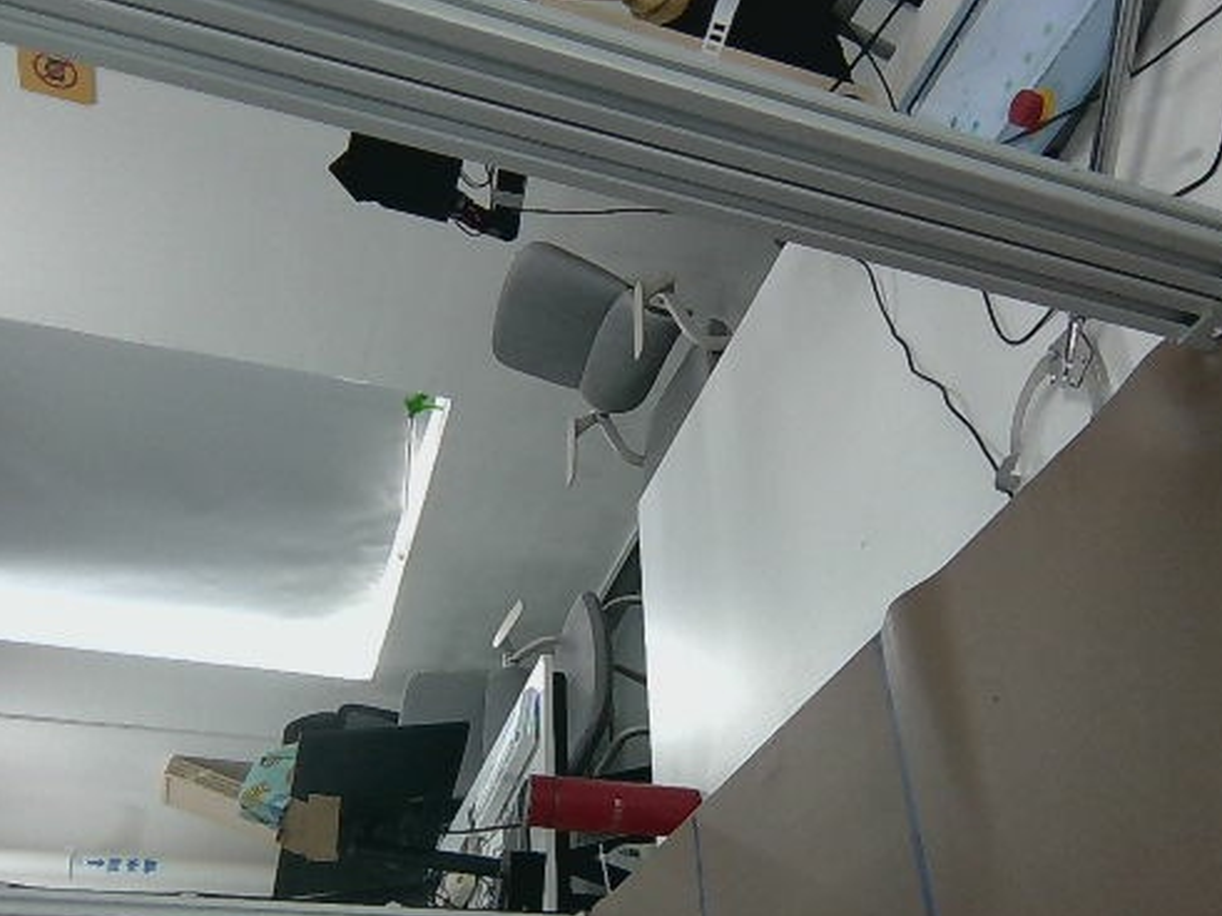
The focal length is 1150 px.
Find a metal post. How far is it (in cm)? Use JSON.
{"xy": [359, 41], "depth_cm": 43.6}
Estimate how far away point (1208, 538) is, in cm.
59.9
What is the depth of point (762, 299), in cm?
152.5
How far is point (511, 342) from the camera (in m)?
2.832
